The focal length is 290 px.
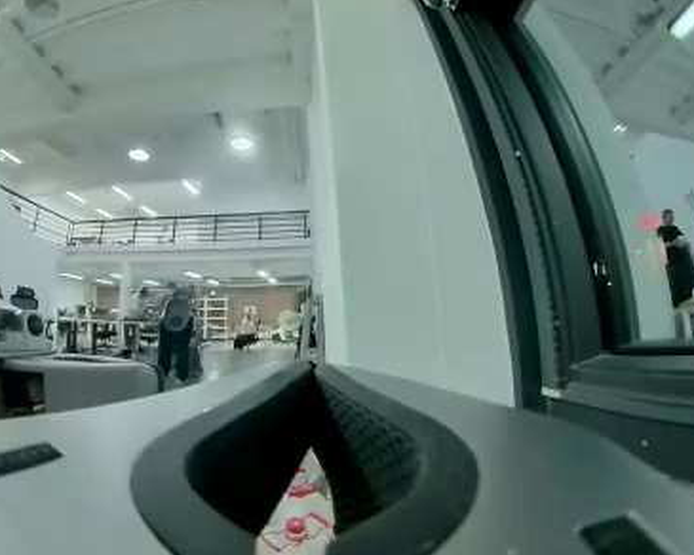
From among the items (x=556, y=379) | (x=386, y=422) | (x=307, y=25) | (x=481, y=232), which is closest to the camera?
(x=386, y=422)

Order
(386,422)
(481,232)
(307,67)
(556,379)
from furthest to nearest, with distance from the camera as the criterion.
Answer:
(307,67), (481,232), (556,379), (386,422)

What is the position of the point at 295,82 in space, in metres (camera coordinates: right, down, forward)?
(-0.318, -1.250, 1.558)

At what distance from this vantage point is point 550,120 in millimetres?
382

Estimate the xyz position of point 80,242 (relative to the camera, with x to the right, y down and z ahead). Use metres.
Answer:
(-3.549, -0.319, 2.919)

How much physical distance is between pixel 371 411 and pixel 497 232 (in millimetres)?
408

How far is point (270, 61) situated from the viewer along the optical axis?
1.49 metres

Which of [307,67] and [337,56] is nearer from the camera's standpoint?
[337,56]

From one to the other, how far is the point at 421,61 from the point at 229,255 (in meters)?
3.08

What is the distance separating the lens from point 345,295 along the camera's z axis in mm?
396

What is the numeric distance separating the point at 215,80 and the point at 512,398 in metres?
2.15

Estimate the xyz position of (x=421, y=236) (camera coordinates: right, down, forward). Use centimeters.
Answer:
(11.0, -5.8, 41.7)

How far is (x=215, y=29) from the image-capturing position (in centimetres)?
116.4

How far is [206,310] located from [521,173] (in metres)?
3.36

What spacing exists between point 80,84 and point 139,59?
604mm

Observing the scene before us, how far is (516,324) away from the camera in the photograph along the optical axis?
39.2 centimetres

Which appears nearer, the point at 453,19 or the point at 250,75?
the point at 453,19

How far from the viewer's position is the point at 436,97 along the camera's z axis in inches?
17.80

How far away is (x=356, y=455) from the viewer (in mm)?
91

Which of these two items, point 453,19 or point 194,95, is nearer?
point 453,19

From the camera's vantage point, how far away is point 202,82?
4.885 ft

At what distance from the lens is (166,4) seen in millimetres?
918
